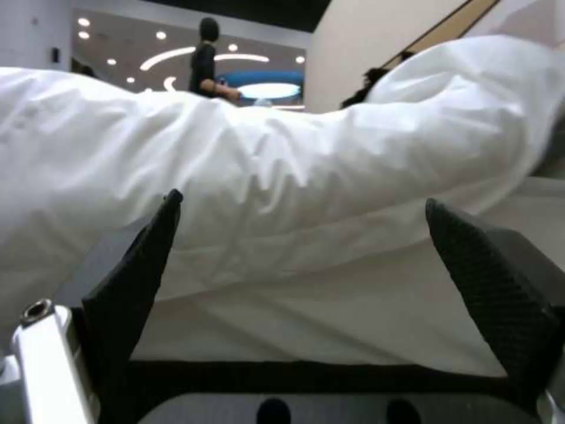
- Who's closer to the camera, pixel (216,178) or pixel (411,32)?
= pixel (216,178)
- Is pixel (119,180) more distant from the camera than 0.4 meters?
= no
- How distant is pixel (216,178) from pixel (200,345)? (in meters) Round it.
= 0.14
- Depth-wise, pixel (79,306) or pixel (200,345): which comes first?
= pixel (79,306)
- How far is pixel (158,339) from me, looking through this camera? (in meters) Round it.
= 0.30
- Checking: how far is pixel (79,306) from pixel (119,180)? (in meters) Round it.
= 0.22
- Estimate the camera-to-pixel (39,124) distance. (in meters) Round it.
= 0.26
